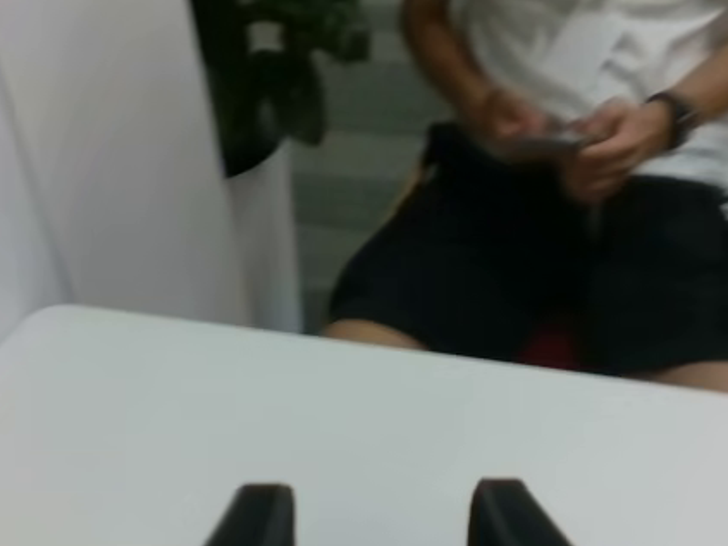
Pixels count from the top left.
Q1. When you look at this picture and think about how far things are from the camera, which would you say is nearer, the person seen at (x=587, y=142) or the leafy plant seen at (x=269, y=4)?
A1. person

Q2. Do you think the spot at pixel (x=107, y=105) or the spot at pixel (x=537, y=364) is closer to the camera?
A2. spot at pixel (x=107, y=105)

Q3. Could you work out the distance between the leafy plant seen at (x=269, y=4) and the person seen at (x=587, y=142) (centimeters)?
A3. 49.9

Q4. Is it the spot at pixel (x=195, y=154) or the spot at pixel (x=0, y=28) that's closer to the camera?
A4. spot at pixel (x=0, y=28)

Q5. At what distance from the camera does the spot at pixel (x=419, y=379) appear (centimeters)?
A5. 67.3

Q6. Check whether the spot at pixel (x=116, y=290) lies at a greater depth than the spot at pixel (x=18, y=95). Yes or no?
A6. Yes

